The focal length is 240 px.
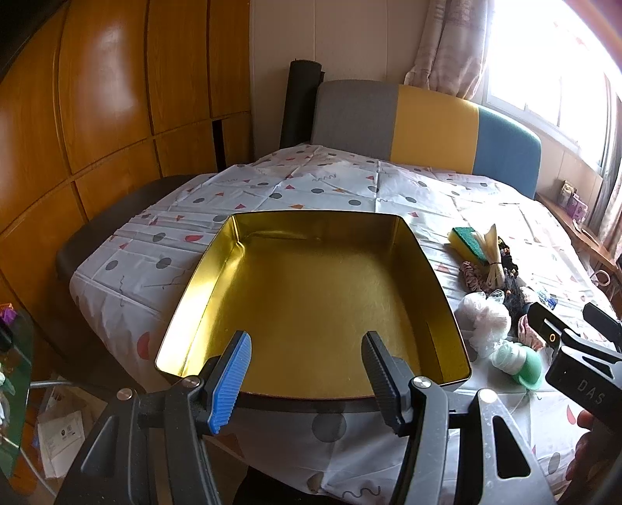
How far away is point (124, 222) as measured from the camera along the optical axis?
0.485 m

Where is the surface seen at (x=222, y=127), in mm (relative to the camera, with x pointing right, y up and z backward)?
(-441, 762, -1044)

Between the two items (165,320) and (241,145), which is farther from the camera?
(241,145)

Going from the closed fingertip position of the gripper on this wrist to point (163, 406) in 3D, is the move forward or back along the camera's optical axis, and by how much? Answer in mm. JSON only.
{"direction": "back", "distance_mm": 66}

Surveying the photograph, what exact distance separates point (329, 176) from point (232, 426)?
1.956 ft

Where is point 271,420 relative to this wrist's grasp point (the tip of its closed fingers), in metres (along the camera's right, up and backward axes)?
(-0.030, -0.100, -0.054)

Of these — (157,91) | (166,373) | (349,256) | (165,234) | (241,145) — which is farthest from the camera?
(241,145)

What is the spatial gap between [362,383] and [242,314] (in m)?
0.157

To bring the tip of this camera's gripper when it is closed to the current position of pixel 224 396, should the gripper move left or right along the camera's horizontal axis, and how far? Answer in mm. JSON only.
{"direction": "left", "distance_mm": 30}

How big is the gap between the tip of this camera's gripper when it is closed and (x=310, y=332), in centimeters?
13.1

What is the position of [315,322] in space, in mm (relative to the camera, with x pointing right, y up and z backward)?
(11, -58, -267)

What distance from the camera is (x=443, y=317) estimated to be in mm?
216

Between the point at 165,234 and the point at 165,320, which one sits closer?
the point at 165,320

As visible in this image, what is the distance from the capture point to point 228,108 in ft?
3.438

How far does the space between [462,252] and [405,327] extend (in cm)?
21.6

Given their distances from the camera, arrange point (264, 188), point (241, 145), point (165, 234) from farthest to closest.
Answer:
point (241, 145) > point (264, 188) > point (165, 234)

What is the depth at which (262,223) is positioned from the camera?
380mm

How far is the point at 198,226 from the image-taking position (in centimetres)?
43.8

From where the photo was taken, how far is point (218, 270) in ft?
1.050

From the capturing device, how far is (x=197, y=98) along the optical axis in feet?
2.717

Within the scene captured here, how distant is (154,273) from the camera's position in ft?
1.090

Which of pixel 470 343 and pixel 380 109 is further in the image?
pixel 380 109

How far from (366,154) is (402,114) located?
256 millimetres

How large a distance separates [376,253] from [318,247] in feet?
0.298

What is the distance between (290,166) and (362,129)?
1.513 feet

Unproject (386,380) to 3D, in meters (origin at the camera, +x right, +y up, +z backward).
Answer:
(0.030, -0.040, -0.079)

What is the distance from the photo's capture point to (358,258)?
354 mm
